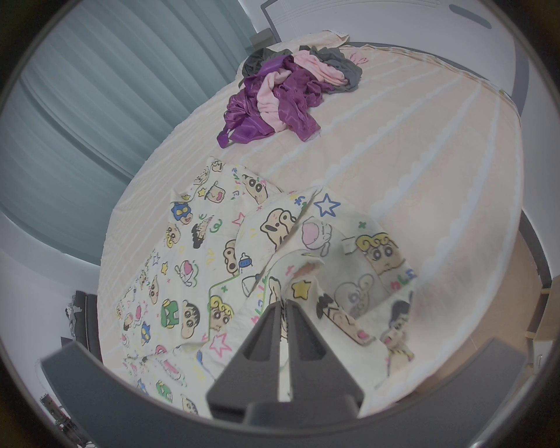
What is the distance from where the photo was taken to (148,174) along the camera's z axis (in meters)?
0.598

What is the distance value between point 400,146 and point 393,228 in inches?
4.95

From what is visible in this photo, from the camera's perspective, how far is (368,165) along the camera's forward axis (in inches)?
6.55

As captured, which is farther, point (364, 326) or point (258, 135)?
point (258, 135)

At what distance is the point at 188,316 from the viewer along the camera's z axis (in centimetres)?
17.4

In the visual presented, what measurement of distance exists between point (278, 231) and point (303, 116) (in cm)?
20.1

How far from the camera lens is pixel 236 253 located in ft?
0.589

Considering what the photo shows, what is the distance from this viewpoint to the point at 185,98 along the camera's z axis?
89.4 cm

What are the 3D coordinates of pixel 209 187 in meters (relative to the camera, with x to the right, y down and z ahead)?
(-0.135, -0.071, 0.271)

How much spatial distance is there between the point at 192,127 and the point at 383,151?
77.0cm

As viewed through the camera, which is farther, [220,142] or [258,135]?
[220,142]

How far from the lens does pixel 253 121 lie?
0.255 meters

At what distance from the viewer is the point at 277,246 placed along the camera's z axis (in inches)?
6.36

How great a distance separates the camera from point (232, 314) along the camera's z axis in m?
0.157

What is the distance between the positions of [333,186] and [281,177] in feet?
0.248

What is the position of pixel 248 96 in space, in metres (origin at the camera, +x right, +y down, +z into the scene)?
(-0.078, -0.322, 0.307)

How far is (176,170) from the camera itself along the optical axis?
1.342 feet

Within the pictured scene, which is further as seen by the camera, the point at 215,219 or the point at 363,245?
the point at 215,219

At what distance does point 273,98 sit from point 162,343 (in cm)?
48.3

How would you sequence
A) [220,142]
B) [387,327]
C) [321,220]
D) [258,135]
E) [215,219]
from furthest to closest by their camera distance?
[220,142] > [258,135] > [215,219] > [321,220] > [387,327]

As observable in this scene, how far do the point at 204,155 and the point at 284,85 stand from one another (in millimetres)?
263

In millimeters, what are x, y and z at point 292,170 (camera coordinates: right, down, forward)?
(18, -77, 210)

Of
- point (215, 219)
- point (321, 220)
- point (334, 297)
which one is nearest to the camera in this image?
point (334, 297)
